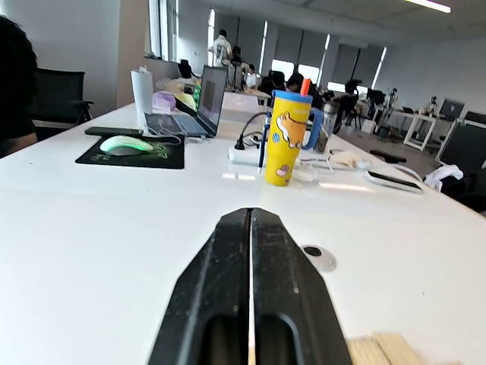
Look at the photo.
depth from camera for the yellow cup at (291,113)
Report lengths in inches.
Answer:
19.6 inches
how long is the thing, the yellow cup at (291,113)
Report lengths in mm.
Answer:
206 millimetres
